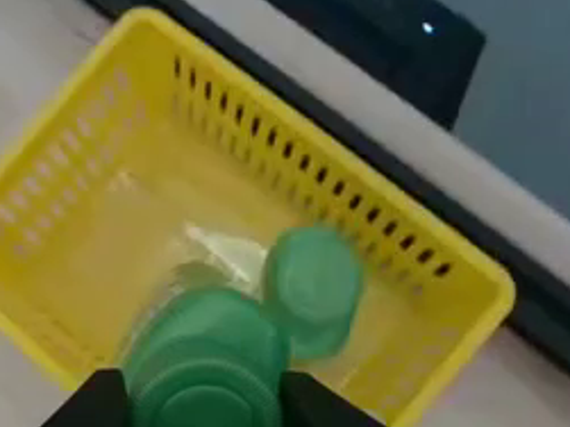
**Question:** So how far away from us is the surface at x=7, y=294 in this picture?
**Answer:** Somewhere near 25.2 cm.

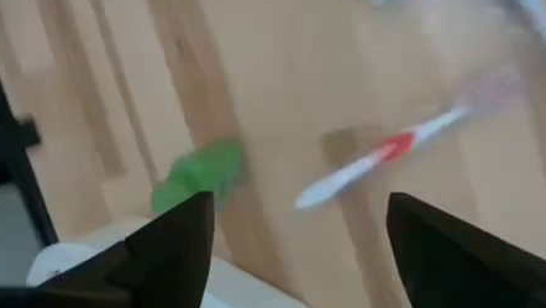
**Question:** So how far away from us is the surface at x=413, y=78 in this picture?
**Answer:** Somewhere near 26.0 cm.

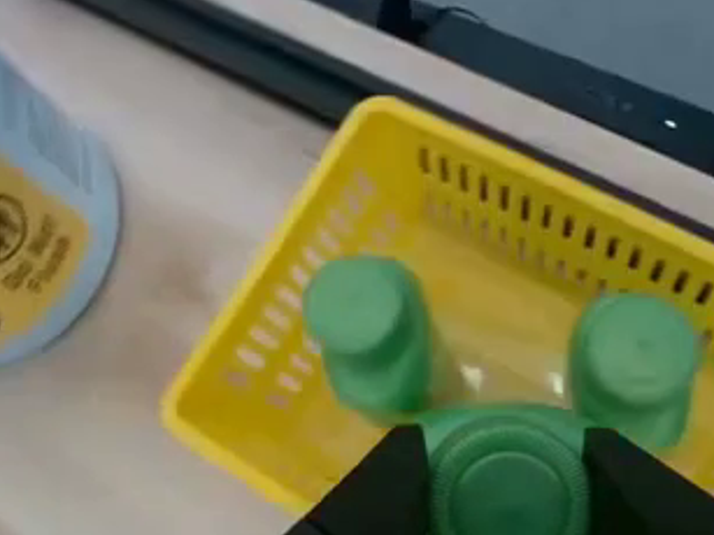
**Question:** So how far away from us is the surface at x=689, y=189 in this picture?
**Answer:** Somewhere near 24.8 cm.

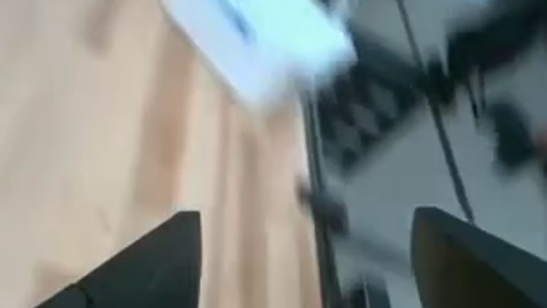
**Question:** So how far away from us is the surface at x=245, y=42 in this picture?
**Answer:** Somewhere near 58.7 cm.

